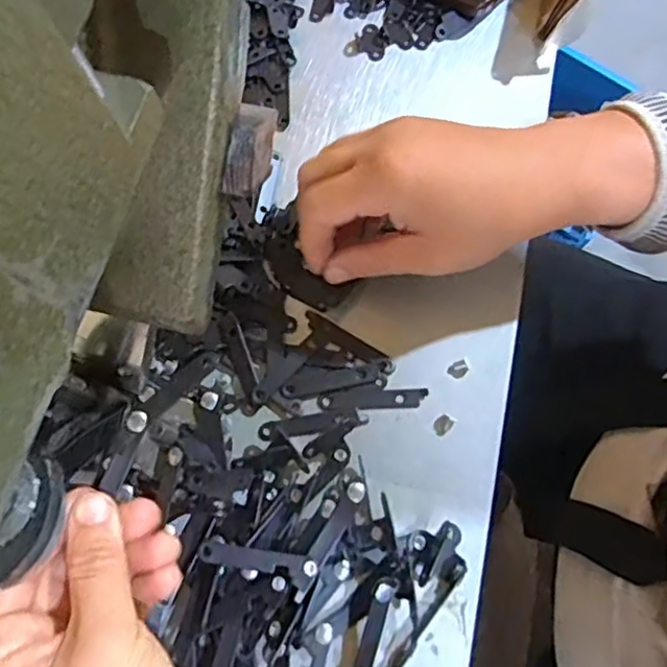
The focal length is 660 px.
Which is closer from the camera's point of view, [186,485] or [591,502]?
[186,485]

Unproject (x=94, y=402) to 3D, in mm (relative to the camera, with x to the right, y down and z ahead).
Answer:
(-79, 22, 221)

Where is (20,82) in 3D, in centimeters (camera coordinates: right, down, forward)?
(-4.3, -3.4, 8.3)

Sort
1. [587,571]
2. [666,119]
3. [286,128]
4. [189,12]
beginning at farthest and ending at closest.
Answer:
[587,571] → [286,128] → [666,119] → [189,12]

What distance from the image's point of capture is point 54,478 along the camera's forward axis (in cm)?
14.4

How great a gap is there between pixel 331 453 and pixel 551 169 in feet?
0.55

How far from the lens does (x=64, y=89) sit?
9.4 centimetres

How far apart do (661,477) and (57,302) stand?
403 millimetres

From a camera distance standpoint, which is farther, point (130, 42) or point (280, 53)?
point (280, 53)

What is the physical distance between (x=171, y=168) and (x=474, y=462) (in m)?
0.23

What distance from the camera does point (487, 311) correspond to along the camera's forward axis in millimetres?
365

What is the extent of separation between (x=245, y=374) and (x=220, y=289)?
0.05 m

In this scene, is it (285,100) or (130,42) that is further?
(285,100)

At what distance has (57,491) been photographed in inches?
5.68

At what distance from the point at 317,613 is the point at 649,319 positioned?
1.122ft

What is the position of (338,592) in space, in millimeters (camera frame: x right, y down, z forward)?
(1, 112, 323)

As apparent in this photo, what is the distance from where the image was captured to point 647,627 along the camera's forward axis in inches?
16.10

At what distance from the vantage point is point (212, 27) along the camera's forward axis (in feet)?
0.45

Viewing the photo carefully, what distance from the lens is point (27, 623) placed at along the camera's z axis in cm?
25.1

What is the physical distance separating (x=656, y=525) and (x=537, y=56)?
28.4 centimetres

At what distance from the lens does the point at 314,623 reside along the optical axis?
0.32 m

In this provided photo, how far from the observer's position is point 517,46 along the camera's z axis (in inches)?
15.90

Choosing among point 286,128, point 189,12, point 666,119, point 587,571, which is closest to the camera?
point 189,12
